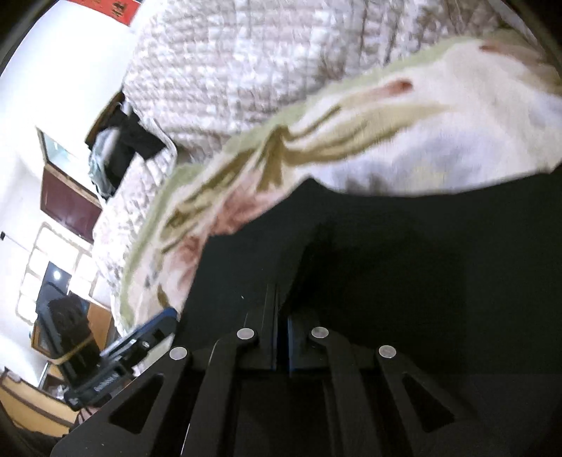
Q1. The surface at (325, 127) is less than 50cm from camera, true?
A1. yes

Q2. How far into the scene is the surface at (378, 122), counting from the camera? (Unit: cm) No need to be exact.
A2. 17

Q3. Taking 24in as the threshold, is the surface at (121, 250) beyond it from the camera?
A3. no

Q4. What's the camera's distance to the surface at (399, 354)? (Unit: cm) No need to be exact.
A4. 6

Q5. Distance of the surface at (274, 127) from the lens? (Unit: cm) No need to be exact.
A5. 34

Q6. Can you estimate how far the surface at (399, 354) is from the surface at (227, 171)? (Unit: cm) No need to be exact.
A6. 39

